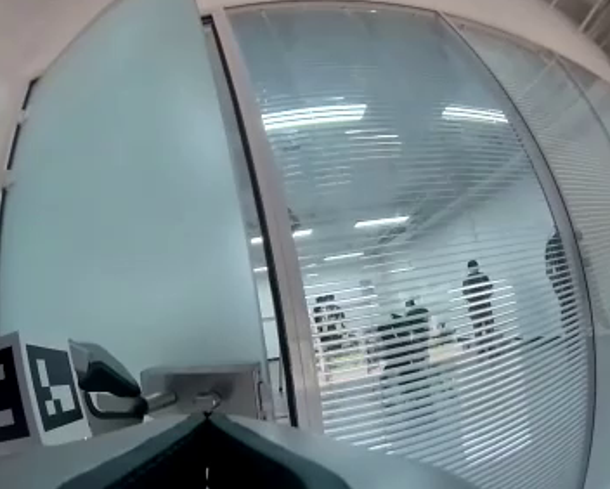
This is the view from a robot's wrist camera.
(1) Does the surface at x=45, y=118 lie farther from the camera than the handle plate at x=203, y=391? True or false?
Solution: true
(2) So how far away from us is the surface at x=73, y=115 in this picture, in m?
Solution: roughly 0.674 meters
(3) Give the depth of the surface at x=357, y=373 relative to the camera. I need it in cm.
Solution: roughly 57.5 centimeters
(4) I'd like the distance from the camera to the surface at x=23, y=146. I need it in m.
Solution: roughly 0.606 meters
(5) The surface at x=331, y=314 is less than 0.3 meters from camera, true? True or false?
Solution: false
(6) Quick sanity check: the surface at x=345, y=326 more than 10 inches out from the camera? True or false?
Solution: true
